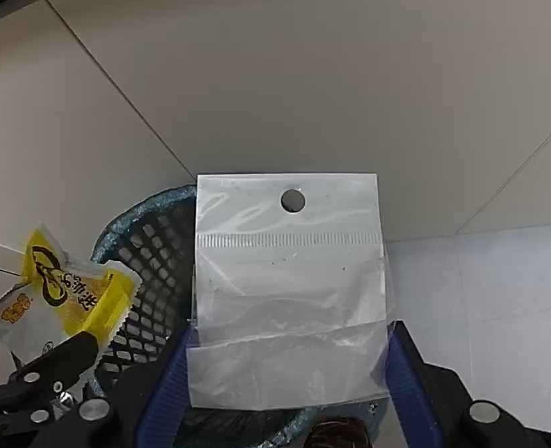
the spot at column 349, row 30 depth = 0.224 metres
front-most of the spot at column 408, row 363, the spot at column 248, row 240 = the spot at column 408, row 363
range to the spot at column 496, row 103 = 0.299 metres
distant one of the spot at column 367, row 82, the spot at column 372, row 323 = the spot at column 367, row 82
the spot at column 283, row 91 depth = 0.285 metres
